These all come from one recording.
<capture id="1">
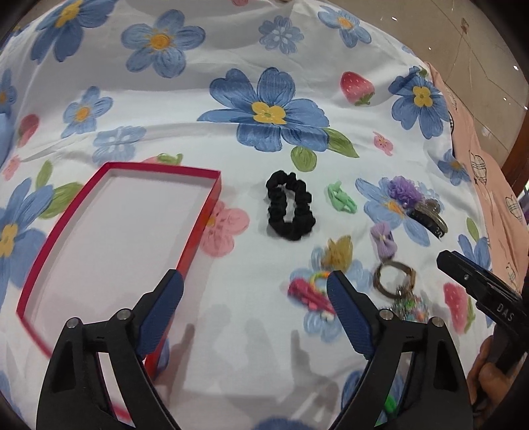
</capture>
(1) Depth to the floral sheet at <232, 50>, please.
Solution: 342 millimetres
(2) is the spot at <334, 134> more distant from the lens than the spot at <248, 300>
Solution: Yes
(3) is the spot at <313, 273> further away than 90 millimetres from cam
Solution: Yes
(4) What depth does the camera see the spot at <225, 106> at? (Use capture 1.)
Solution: 387 millimetres
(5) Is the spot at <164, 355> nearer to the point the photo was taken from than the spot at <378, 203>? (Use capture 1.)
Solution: Yes
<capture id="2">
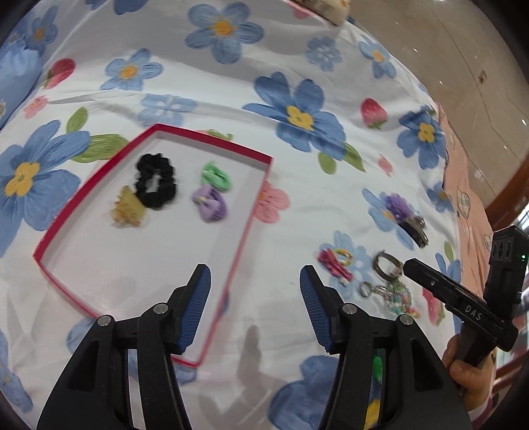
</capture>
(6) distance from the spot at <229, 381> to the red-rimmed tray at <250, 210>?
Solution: 203 millimetres
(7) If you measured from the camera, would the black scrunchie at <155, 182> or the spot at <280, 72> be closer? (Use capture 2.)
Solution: The black scrunchie at <155, 182>
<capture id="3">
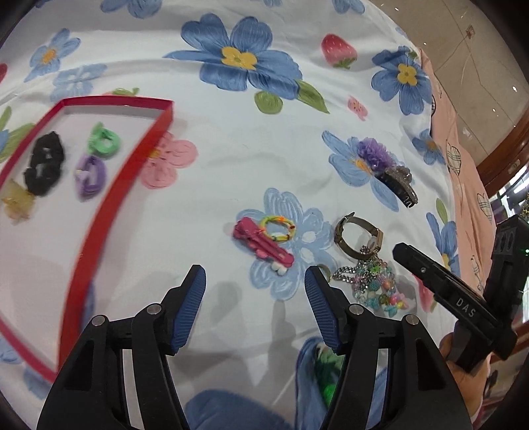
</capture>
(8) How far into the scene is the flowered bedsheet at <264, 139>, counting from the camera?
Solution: 241 millimetres
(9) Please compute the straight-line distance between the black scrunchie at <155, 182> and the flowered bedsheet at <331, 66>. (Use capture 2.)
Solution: 541 millimetres
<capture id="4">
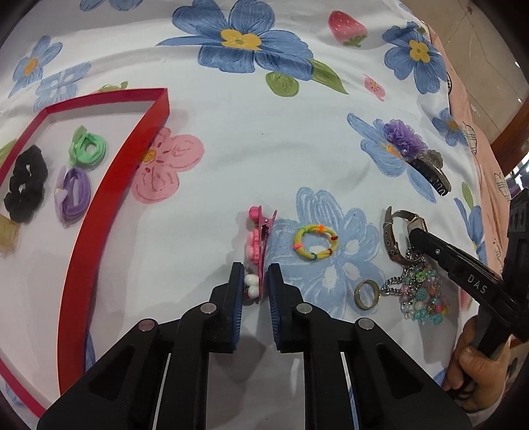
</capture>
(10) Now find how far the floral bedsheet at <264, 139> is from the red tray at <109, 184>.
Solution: 132 millimetres
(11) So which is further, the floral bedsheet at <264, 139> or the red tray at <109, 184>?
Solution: The floral bedsheet
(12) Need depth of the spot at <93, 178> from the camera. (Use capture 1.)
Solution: 247 millimetres
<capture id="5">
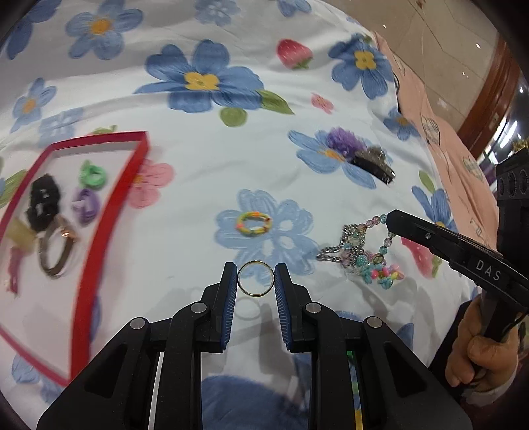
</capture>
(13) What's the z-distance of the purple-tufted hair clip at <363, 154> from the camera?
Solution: 322 millimetres
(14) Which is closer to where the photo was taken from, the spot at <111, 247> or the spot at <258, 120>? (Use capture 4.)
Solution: The spot at <111, 247>
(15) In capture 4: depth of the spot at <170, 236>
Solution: 122 millimetres
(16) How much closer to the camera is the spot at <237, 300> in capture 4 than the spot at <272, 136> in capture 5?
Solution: 225 millimetres
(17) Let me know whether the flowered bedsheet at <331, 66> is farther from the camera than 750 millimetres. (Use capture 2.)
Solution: No
